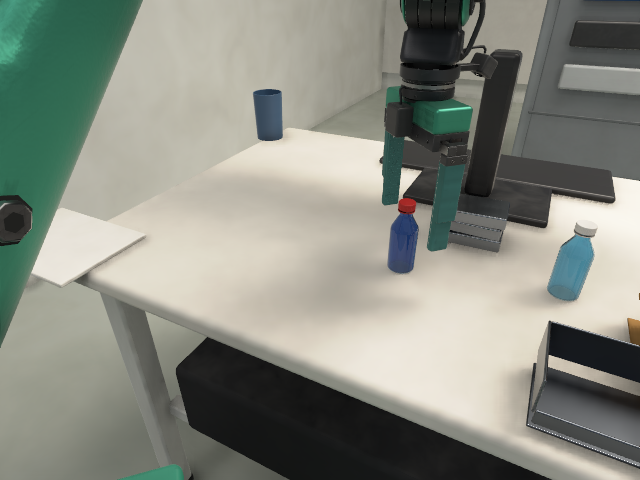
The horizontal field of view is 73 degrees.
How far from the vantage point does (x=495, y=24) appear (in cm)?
417.7

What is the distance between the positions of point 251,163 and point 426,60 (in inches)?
24.04

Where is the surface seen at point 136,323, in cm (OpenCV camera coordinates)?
(-34.3, 15.6, 80.1)

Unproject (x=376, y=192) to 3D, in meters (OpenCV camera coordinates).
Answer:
(0.116, -0.097, 0.877)

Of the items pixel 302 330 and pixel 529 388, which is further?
pixel 302 330

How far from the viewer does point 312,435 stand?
68.2 centimetres

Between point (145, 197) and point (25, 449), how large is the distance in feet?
4.461

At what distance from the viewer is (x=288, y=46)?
10.299ft

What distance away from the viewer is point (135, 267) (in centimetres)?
65.3

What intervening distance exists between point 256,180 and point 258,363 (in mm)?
384

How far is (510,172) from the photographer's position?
0.921 meters

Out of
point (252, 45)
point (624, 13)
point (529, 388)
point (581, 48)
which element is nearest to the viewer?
point (529, 388)

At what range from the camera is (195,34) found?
232.3cm

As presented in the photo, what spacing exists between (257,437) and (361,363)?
38.4 centimetres

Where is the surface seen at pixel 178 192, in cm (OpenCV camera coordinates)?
(-29.1, -9.8, 88.2)

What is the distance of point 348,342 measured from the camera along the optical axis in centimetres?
51.6

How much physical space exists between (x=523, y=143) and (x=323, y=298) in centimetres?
255.6

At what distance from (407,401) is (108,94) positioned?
201.2 cm

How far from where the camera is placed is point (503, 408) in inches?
17.14

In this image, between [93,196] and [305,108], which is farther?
[305,108]

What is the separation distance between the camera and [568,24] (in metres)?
2.305

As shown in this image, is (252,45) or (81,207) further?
(252,45)

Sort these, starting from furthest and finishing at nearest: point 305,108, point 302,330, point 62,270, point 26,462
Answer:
point 305,108
point 26,462
point 62,270
point 302,330
